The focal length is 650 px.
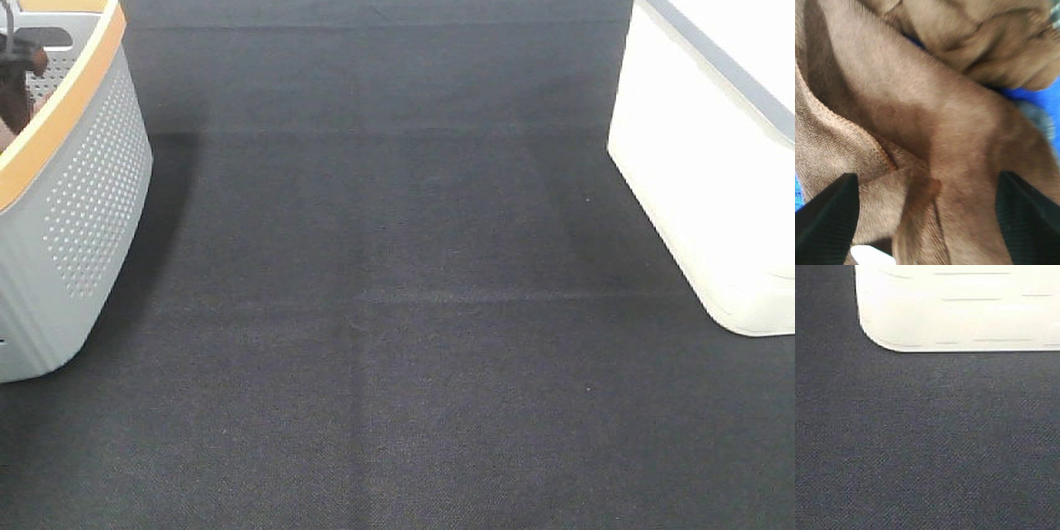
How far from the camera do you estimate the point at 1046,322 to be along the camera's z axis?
435 millimetres

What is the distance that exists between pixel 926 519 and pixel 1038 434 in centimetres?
9.5

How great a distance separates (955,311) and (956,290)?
0.067 feet

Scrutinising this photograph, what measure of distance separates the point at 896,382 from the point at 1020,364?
0.088 meters

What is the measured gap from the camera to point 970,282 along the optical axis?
0.393m

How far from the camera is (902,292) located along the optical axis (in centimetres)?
39.7

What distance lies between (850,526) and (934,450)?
73mm

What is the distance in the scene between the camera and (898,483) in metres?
0.395

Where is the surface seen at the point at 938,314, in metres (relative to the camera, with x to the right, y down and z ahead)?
(0.007, -0.053, 0.418)

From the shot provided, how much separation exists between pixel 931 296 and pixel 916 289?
0.013 m

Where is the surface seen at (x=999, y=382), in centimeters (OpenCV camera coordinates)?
(4.9, -1.0, 44.7)

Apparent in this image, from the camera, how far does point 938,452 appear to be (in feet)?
1.345

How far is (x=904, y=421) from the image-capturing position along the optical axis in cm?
42.0

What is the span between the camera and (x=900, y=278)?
0.386 meters

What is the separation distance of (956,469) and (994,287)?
0.373 feet

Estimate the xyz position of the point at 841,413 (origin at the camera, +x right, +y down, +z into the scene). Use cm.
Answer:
(-5.6, 1.1, 41.8)

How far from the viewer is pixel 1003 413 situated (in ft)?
1.419

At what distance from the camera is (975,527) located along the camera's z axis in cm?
38.4
